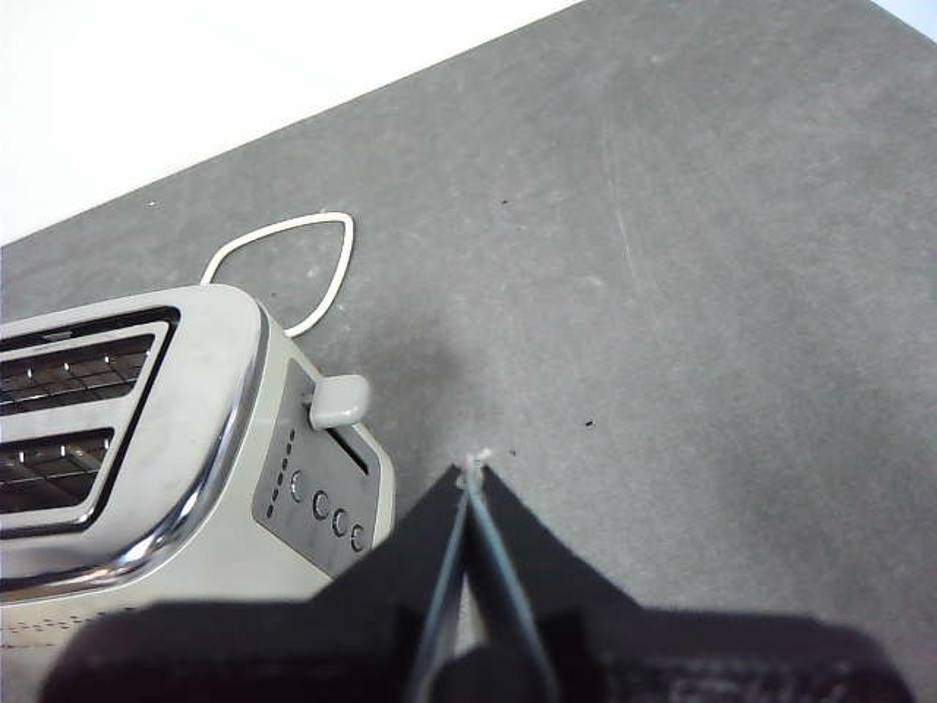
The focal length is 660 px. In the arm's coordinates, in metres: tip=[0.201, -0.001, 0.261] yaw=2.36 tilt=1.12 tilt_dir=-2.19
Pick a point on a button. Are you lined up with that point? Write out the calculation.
Button: pixel (340, 400)
Spot straight below the gripper: below the image
Error right in the image ≈ -0.107 m
Error up in the image ≈ 0.125 m
Image right, in the arm's axes = (cos(yaw), sin(yaw)) = (cos(2.36), sin(2.36)) = (-0.710, 0.704)
Image up, in the arm's axes = (-sin(yaw), cos(yaw)) = (-0.704, -0.710)
Move = error right * image right + error up * image up = -0.107 * (-0.710, 0.704) + 0.125 * (-0.704, -0.710) = (-0.012, -0.164) m
Goal = tip + move = (0.201, -0.001) + (-0.012, -0.164) = (0.189, -0.165) m
Distance to move = sqrt((-0.012)^2 + (-0.164)^2) = 0.164 m
Lined up (within 0.02 m)? 0.164 >= 0.02, so no
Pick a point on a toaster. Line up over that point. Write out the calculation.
Toaster: pixel (133, 441)
Spot straight below the gripper: below the image
Error right in the image ≈ -0.169 m
Error up in the image ≈ 0.082 m
Image right, in the arm's axes = (cos(yaw), sin(yaw)) = (cos(2.36), sin(2.36)) = (-0.710, 0.704)
Image up, in the arm's axes = (-sin(yaw), cos(yaw)) = (-0.704, -0.710)
Move = error right * image right + error up * image up = -0.169 * (-0.710, 0.704) + 0.082 * (-0.704, -0.710) = (0.062, -0.177) m
Goal = tip + move = (0.201, -0.001) + (0.062, -0.177) = (0.263, -0.178) m
Distance to move = sqrt(0.062^2 + (-0.177)^2) = 0.188 m
Lined up to begin with (within 0.02 m)? 0.188 >= 0.02, so no
